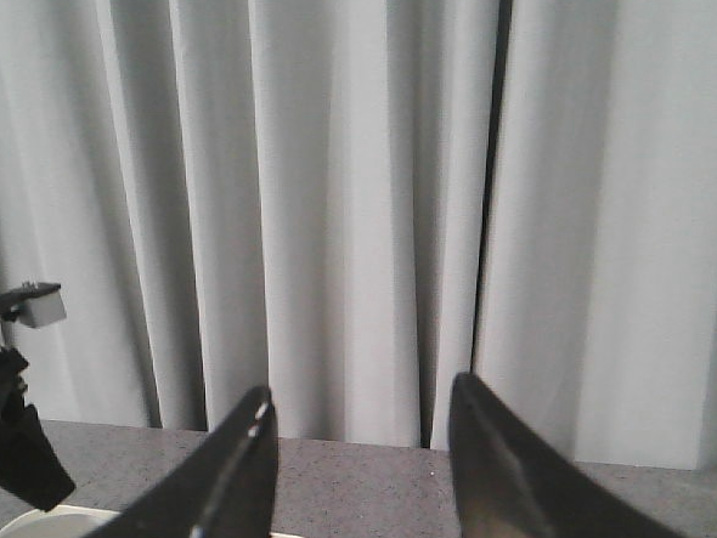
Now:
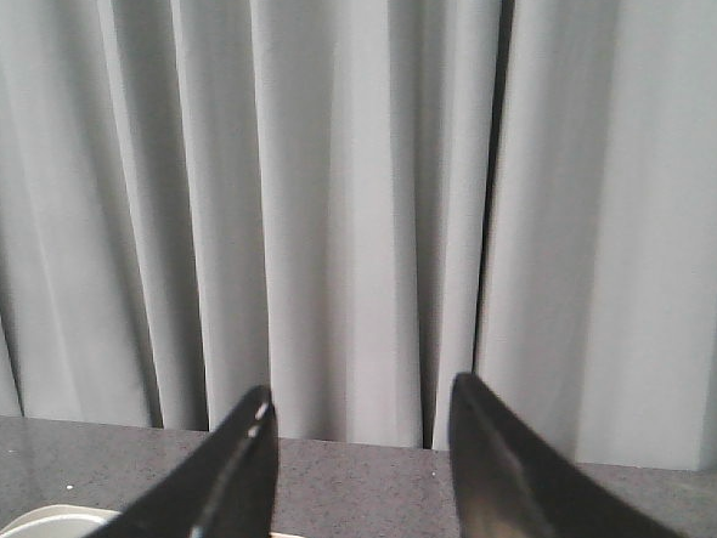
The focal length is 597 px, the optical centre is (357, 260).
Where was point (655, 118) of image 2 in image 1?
[653, 117]
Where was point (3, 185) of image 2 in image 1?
[1, 185]
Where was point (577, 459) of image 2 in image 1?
[576, 458]
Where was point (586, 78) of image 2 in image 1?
[584, 77]
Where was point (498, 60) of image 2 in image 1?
[496, 59]
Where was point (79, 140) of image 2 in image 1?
[77, 140]
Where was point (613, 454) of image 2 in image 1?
[611, 454]
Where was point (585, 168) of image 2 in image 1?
[583, 167]
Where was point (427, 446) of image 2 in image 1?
[425, 445]
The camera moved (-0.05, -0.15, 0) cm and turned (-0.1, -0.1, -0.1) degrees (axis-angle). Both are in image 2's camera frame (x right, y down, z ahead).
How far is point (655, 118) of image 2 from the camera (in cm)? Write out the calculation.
Same point in image 1: (653, 117)
Lens distortion: small
Corrected for the turn = (653, 117) rotated by (0.1, 0.1, 0.1) degrees = (655, 116)
Shift in y = 116 - 118 = -2 px, too small to triangulate
Depth ≈ 59.5 cm
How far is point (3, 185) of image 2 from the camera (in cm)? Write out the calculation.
Same point in image 1: (1, 185)
Lens distortion: small
Corrected for the turn = (1, 185) rotated by (0.1, 0.1, 0.1) degrees = (2, 183)
Shift in y = 183 - 185 = -2 px, too small to triangulate
Depth ≈ 77.4 cm
